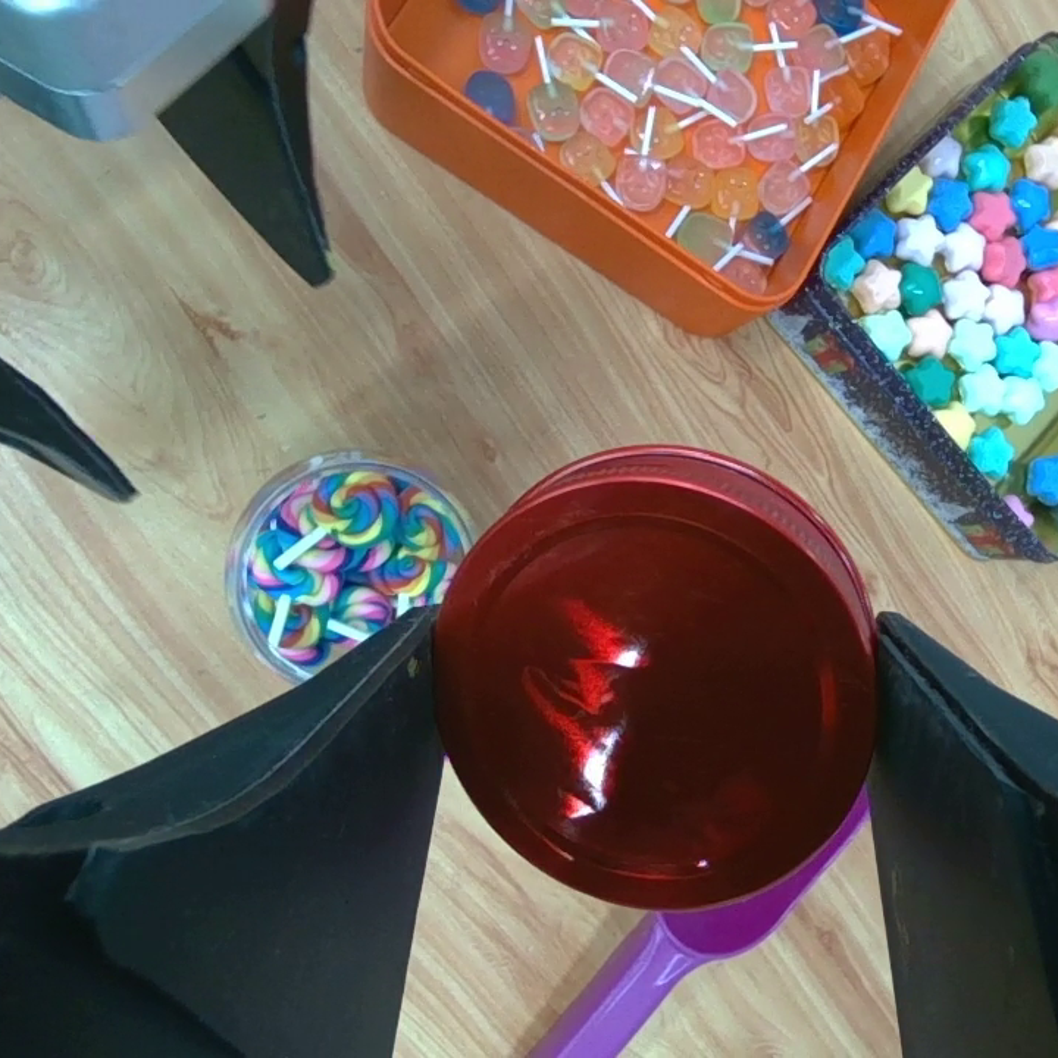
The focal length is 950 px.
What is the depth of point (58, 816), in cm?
7.4
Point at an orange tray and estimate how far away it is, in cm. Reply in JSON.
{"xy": [407, 75], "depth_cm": 32.4}
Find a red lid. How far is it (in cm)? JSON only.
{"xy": [656, 670], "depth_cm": 12.5}
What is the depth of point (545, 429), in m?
0.389
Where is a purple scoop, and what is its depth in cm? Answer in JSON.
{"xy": [676, 942], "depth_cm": 35.7}
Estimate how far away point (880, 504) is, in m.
0.436
